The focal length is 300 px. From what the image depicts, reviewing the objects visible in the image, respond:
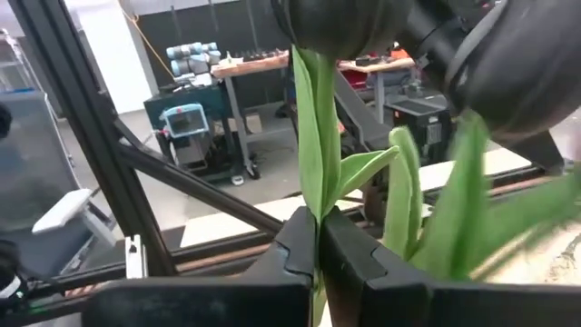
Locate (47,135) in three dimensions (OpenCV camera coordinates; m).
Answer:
(-1.019, -0.122, 1.211)

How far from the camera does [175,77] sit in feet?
7.739

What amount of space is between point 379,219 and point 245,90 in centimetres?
278.2

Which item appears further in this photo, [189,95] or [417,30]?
[189,95]

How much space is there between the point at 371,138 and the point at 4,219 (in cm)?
169.0

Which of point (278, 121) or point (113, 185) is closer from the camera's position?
point (113, 185)

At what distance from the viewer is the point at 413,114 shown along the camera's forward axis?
79.53 inches

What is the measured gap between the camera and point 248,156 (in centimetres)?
265.3

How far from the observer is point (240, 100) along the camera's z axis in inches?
102.30

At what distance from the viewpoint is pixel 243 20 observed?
3802 millimetres

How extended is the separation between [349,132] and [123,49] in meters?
4.786

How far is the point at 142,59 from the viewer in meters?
4.169

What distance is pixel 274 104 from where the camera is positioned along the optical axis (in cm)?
327.1

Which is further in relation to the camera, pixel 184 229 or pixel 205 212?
pixel 205 212

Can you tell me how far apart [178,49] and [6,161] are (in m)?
1.367

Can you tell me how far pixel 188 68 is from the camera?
2310 millimetres

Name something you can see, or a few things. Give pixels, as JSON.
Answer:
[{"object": "green stem", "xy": [316, 196]}]

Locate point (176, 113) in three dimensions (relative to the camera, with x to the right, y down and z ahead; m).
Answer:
(-0.893, -0.403, 2.269)
